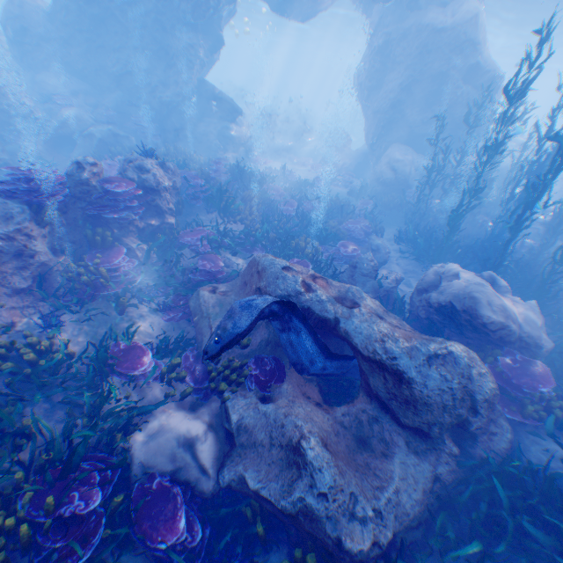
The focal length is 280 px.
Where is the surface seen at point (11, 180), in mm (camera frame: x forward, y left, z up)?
(6426, 6155, 2299)

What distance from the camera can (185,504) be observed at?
4.91 m

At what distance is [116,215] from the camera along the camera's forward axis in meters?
7.71

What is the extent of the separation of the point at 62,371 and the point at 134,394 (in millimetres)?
1576

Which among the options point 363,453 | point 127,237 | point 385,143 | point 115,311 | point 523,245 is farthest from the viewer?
point 385,143

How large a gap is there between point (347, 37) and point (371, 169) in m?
33.8

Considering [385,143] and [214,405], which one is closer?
[214,405]

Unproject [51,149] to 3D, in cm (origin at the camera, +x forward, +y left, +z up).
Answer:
(1597, 1305, 746)

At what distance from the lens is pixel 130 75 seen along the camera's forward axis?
697 inches

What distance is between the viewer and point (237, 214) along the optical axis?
37.9ft

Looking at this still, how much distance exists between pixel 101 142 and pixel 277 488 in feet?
59.7

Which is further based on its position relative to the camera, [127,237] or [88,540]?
[127,237]

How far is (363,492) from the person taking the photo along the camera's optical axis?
4.42m

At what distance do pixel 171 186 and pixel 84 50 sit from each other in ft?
52.8

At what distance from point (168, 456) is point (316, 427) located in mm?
2665

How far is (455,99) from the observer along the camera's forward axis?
632 inches

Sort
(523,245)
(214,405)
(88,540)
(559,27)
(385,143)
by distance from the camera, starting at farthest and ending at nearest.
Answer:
(559,27) → (385,143) → (523,245) → (214,405) → (88,540)

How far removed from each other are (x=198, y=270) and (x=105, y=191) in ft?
10.7

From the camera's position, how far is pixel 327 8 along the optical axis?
61.3 feet

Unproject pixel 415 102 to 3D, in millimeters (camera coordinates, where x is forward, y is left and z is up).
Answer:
(17672, -8422, 11238)

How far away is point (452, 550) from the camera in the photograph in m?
4.80

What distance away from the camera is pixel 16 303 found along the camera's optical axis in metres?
6.29
